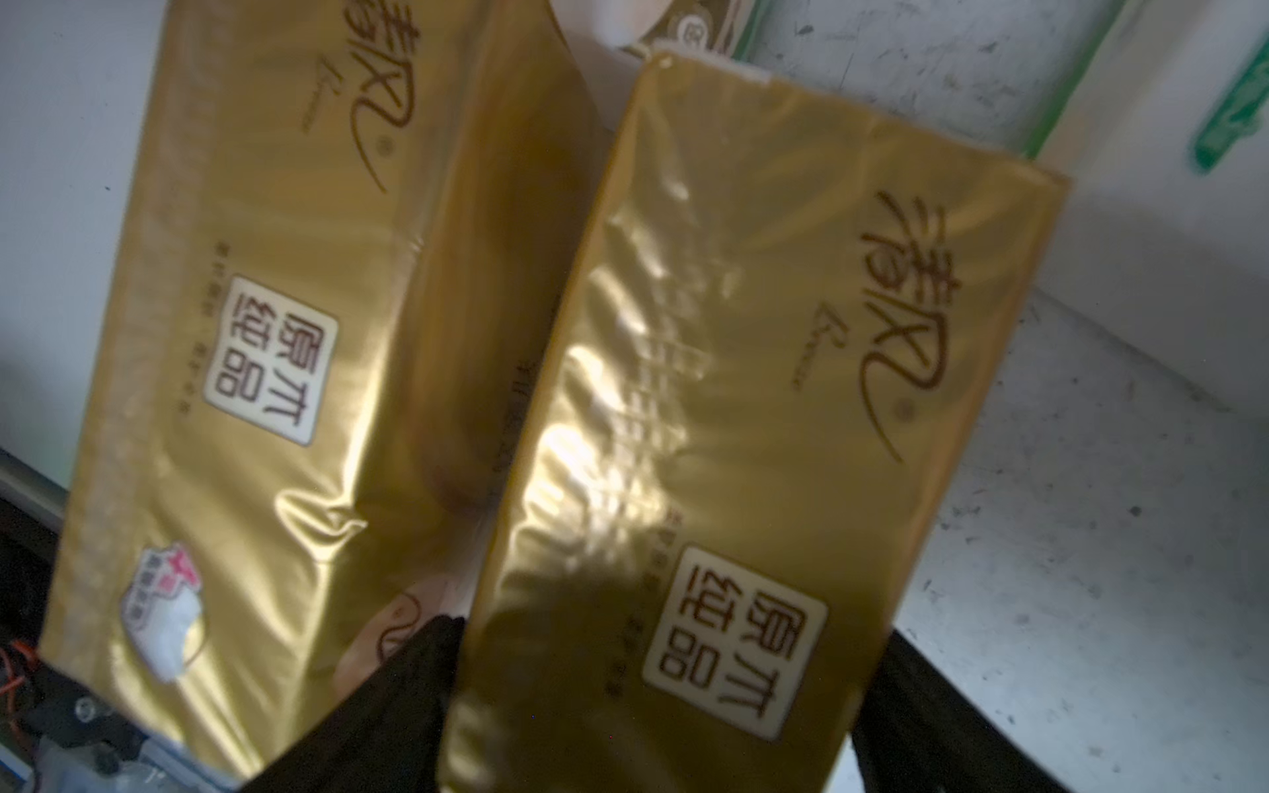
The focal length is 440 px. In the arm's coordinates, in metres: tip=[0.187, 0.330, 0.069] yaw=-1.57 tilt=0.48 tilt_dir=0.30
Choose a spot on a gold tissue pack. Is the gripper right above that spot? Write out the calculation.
Gold tissue pack: at (800, 282)
Going straight down, the gripper lands at: (642, 643)
Error right in the image ≈ 0.027 m
Error up in the image ≈ 0.066 m
Image right, in the arm's axes = (cos(yaw), sin(yaw)) = (cos(-1.57), sin(-1.57)) = (0.001, -1.000)
Image up, in the arm's axes = (-sin(yaw), cos(yaw)) = (1.000, 0.001)
Move = error right * image right + error up * image up = 0.027 * (0.001, -1.000) + 0.066 * (1.000, 0.001) = (0.066, -0.027) m
Target = tip + move = (0.187, 0.330) + (0.066, -0.027) = (0.253, 0.303) m
Distance to move = sqrt(0.066^2 + (-0.027)^2) = 0.071 m
Lined up (within 0.02 m)? 0.071 >= 0.02, so no
